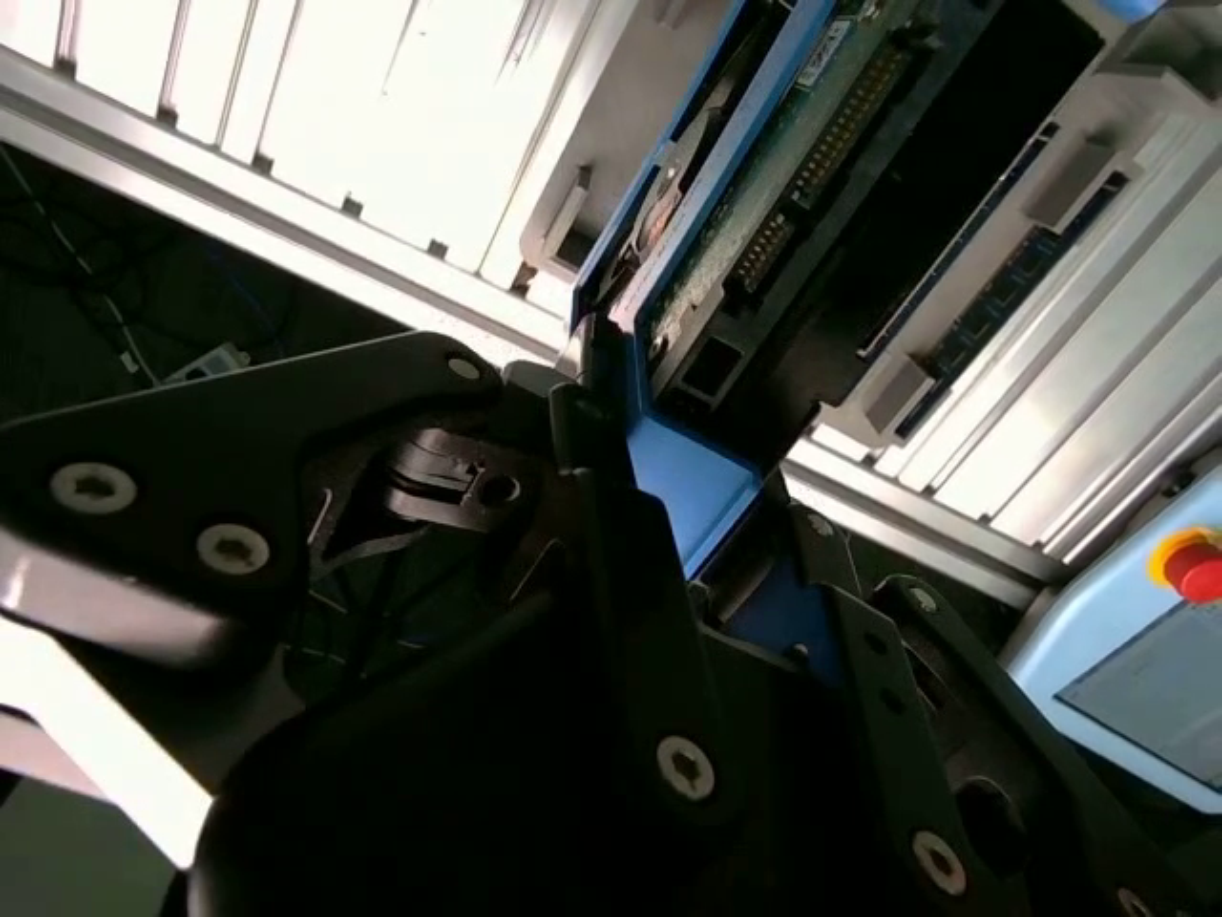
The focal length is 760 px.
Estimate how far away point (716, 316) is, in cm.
12.2
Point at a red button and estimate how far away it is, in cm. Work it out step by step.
Location: (1194, 568)
Endpoints: (1193, 545), (1193, 600)
Size in the image = 600 - 545 = 55 px
Actual size ≈ 2.7 cm
Depth = focal length * actual size / size in the image = 760 * 2.7 / 55 = 37.3 cm
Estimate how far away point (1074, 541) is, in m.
0.42
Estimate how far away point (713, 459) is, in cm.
12.5
